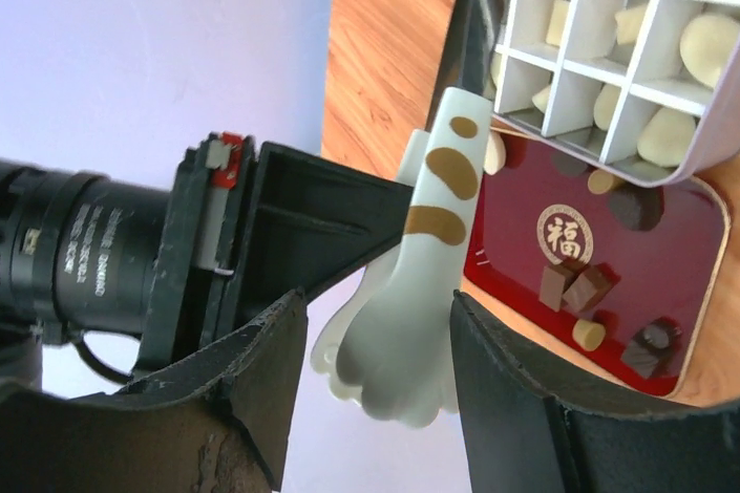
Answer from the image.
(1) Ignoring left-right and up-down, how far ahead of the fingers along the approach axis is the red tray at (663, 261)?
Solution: Roughly 10.1 centimeters.
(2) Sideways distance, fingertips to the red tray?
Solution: Right 18.9 centimeters.
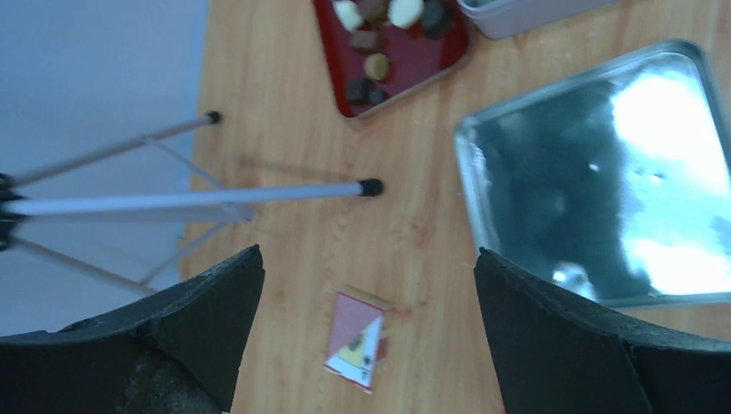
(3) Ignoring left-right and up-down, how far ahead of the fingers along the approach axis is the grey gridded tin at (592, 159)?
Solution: Roughly 13.9 centimeters.
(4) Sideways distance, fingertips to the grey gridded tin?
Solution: Right 17.7 centimeters.
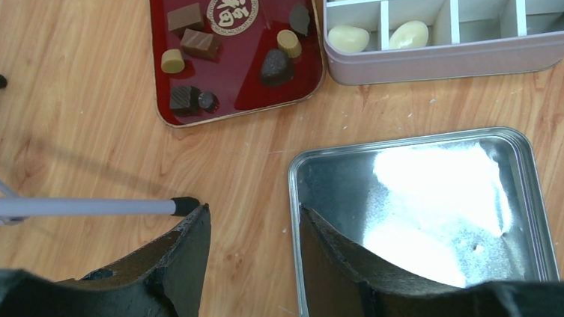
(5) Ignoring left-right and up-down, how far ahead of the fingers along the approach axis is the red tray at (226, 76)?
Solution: Roughly 19.9 centimeters.
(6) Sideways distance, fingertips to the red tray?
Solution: Left 3.0 centimeters.
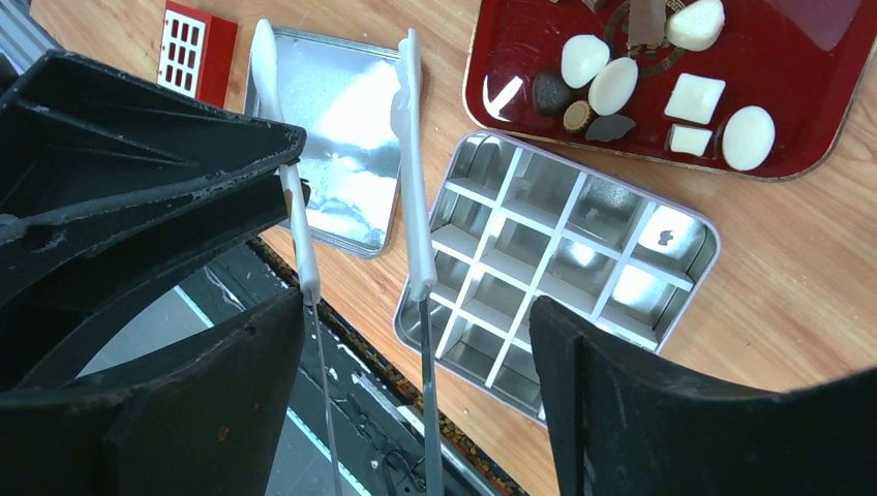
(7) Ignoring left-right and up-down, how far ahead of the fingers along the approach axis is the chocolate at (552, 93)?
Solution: Roughly 20.8 centimeters.
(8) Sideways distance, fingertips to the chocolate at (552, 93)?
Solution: Right 9.1 centimeters.
